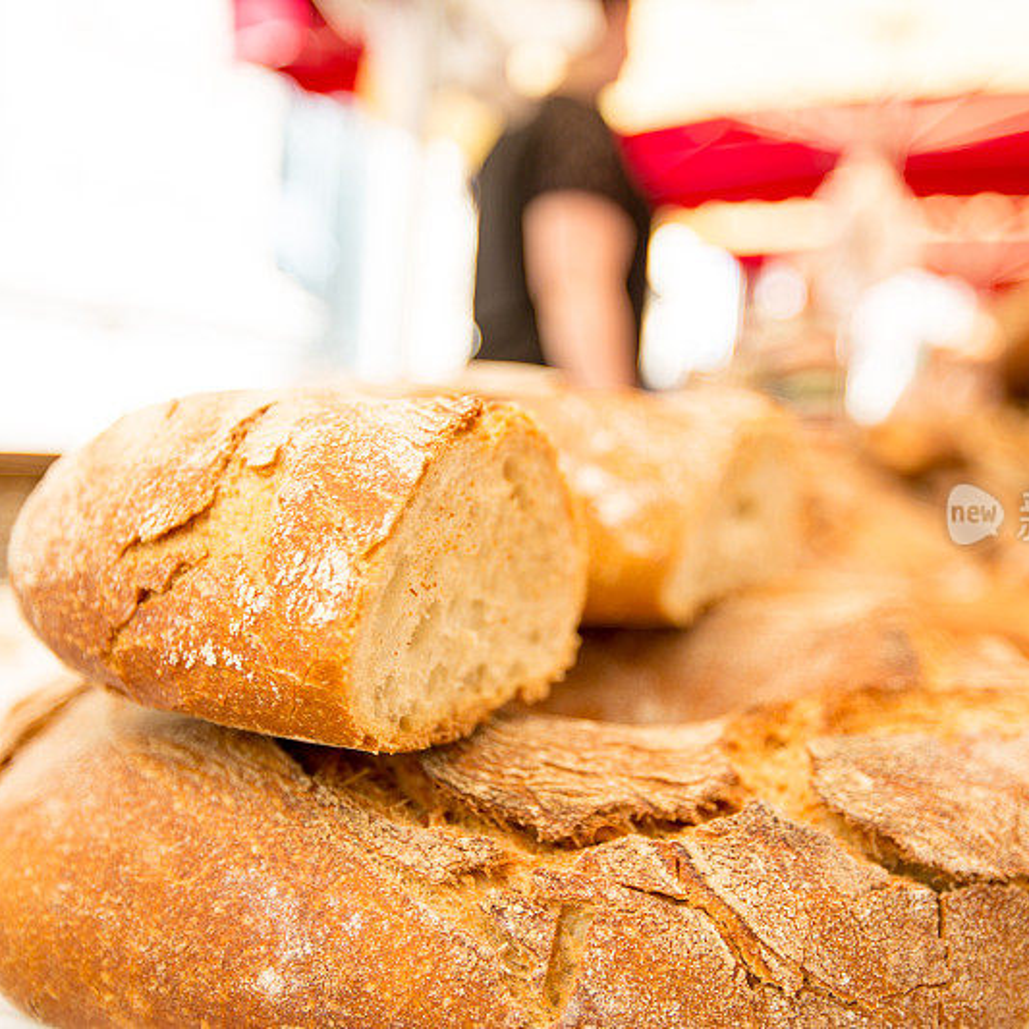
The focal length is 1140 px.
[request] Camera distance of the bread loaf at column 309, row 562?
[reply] 300 mm.
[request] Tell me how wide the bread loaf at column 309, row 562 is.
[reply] 96 mm.
